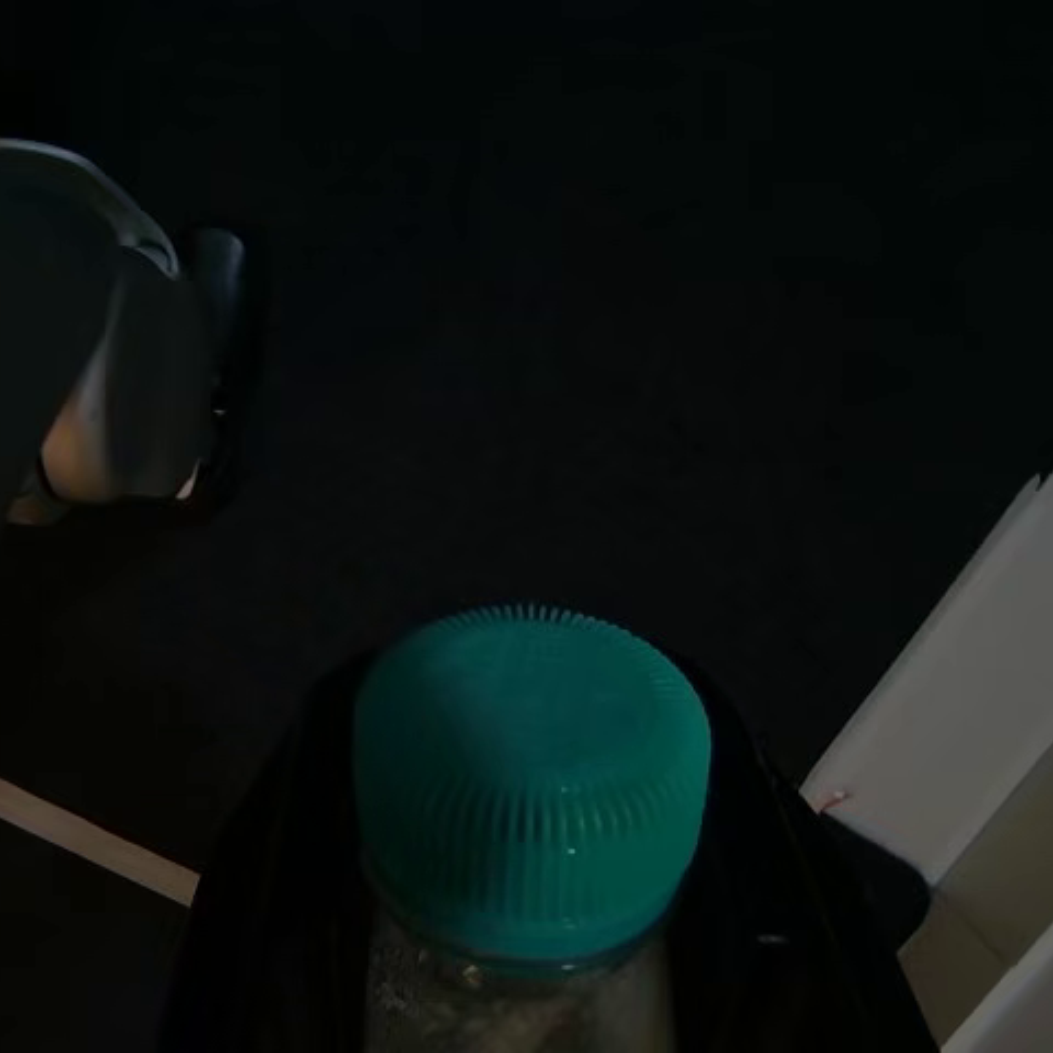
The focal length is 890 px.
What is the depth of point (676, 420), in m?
0.600
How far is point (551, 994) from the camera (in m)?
0.067
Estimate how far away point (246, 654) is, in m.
0.629
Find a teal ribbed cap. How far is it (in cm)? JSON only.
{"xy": [531, 744], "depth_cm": 6.6}
